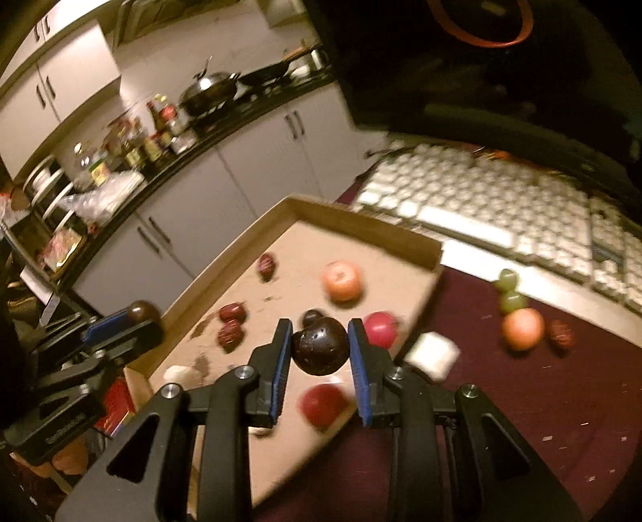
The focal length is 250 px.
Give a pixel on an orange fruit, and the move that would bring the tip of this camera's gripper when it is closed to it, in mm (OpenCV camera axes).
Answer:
(522,329), offset (151, 12, 2)

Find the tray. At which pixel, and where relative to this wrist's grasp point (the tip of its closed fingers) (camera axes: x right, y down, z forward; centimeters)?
[360,225], offset (4.3, -7.7, 12.2)

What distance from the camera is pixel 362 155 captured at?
4.669ft

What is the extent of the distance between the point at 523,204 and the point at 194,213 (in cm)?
95.5

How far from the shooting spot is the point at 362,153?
1.417 m

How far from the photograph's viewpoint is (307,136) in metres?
1.081

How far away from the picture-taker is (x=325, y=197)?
133.5cm

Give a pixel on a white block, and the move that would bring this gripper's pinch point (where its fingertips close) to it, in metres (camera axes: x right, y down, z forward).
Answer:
[431, 352], offset (0.077, 0.024, 0.022)

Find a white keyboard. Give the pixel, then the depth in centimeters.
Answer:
(501, 200), 20.3 centimeters

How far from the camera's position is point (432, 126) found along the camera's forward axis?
270 millimetres

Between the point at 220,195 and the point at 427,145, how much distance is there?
2.690ft

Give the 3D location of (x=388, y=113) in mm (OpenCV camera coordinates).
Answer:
(100, -216, 295)

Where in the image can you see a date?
[561, 333]

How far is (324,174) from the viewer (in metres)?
1.260

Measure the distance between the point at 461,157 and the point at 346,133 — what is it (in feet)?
3.863

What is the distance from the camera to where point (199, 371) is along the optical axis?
8.20 inches

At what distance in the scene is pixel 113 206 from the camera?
0.624 m

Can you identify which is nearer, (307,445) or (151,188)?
(307,445)

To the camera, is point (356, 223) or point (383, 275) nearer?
point (383, 275)

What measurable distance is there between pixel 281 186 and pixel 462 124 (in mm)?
944

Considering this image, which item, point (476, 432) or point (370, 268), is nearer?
point (476, 432)

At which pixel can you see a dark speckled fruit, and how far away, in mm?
(321, 350), 102 mm

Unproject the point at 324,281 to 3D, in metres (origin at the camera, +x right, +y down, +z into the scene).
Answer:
(0.005, 0.015, 0.214)
